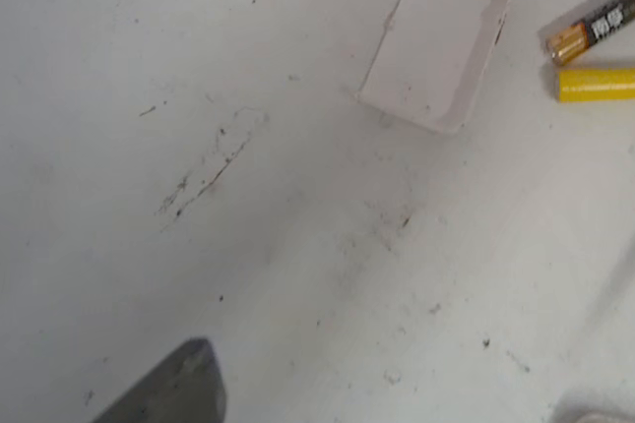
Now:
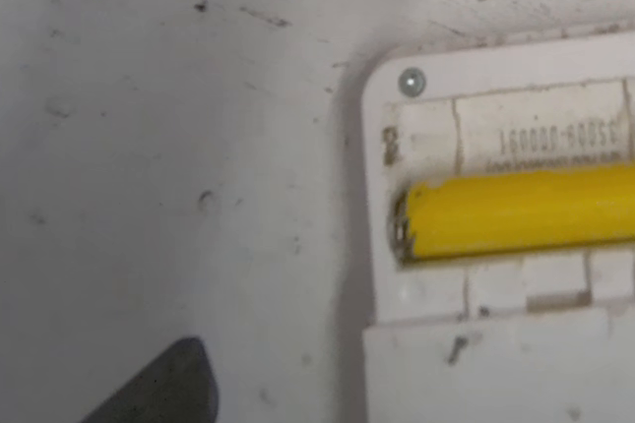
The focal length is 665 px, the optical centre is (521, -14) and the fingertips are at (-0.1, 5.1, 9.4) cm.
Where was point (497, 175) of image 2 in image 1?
out of view
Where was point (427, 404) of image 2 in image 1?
out of view
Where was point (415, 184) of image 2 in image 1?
out of view
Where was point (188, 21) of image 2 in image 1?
[476, 349]
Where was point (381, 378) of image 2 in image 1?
out of view
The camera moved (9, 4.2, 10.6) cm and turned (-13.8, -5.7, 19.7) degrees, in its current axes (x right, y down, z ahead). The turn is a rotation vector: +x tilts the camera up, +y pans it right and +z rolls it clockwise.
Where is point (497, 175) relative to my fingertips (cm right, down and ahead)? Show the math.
Match in image 1: out of view, so can't triangulate
Estimated depth ≈ 9.8 cm
Right of the camera ≈ -0.4 cm
Down from the camera ≈ 2.6 cm
From the fingertips = (right, down, depth) - fingertips = (-0.4, 2.6, 9.8) - (-0.1, 5.1, 9.4) = (-0.3, -2.5, 0.4) cm
Between the fingers? no
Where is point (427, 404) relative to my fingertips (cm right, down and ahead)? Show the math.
Match in image 1: out of view, so can't triangulate
Estimated depth ≈ 9.2 cm
Right of the camera ≈ -1.4 cm
Down from the camera ≈ 5.4 cm
From the fingertips = (right, down, depth) - fingertips = (-1.4, 5.4, 9.2) - (-0.1, 5.1, 9.4) = (-1.3, 0.3, -0.2) cm
Between the fingers? yes
